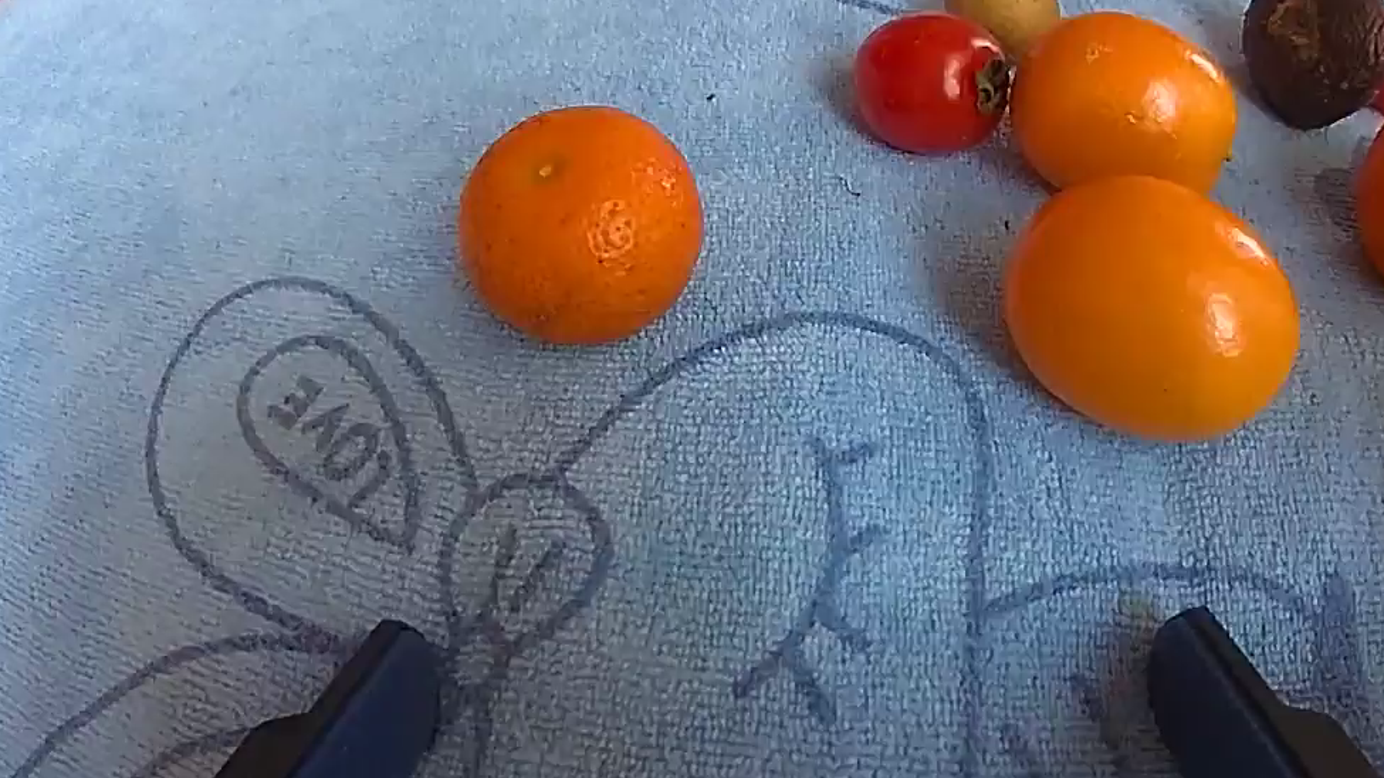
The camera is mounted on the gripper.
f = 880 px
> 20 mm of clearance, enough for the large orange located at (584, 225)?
Nope.
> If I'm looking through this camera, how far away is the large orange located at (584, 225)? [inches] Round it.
Approx. 5 in.
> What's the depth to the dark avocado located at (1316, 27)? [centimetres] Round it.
Approx. 15 cm.
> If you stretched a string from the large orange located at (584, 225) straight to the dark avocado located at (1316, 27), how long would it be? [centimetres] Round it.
Approx. 16 cm.
